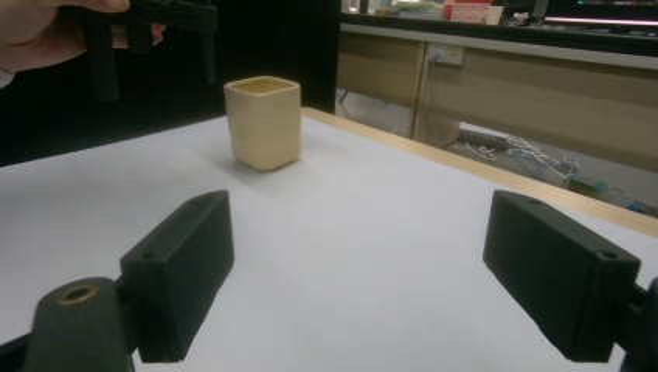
i wonder if the cup at pixel (264, 121) is wider than 0.06 meters
Yes
Depth estimate for the cup at pixel (264, 121), please. Measure in m.
0.417 meters
